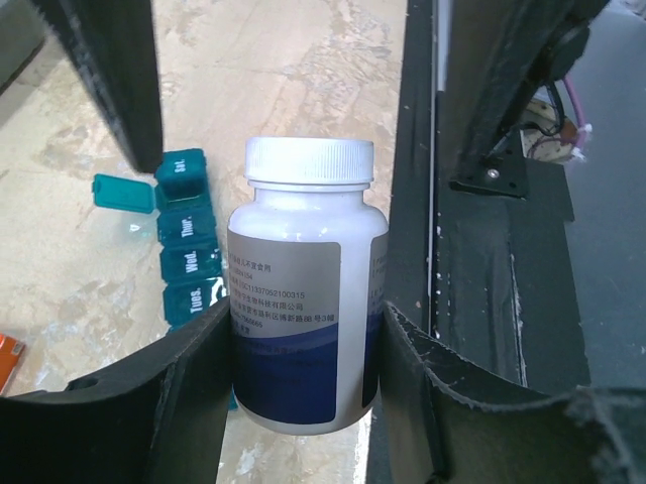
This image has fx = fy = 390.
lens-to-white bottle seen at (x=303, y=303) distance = 106 millimeters
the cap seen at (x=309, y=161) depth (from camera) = 103 millimeters
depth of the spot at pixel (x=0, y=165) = 312 millimeters
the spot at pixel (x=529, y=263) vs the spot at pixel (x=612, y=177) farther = the spot at pixel (x=612, y=177)
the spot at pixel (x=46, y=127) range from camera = 335 millimeters
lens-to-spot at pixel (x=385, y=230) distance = 116 millimeters
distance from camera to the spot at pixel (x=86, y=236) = 291 millimeters
